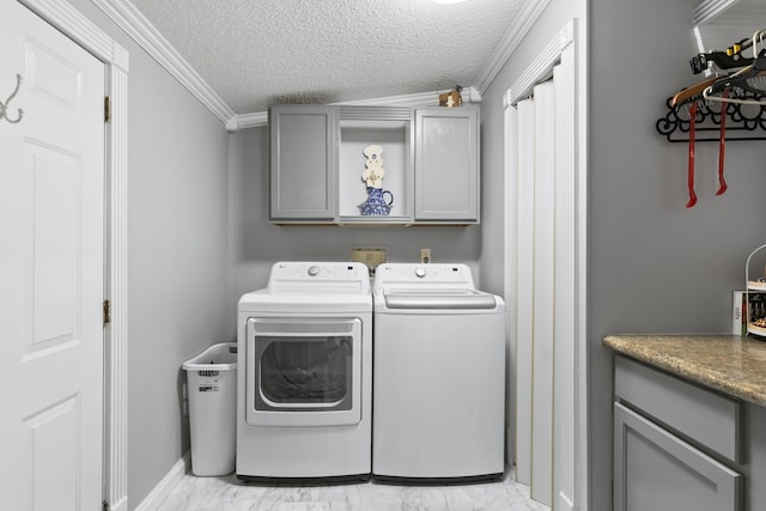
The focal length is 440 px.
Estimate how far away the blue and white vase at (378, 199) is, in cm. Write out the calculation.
Edges: (358, 206), (392, 206)
Actual size ≈ 22.2 cm
Size in pixels = 392 − 358 = 34 px
Depth = focal length × actual size / size in pixels = 440 × 22.2 / 34 = 287.3 cm
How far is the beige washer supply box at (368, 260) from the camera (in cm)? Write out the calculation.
Edges: (350, 257), (386, 257)
Actual size ≈ 25.1 cm
Size in pixels = 386 − 350 = 36 px
Depth = focal length × actual size / size in pixels = 440 × 25.1 / 36 = 306.8 cm
